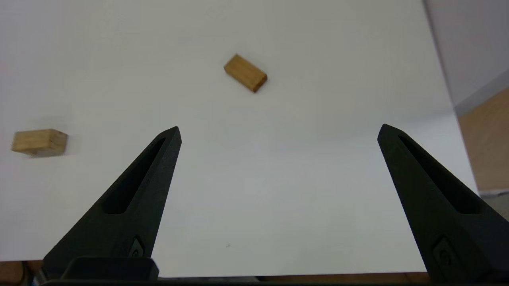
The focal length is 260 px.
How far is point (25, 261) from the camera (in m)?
0.334
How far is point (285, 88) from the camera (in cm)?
36.3
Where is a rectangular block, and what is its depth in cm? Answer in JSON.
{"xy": [241, 70], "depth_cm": 36.3}
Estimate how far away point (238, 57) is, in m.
0.368
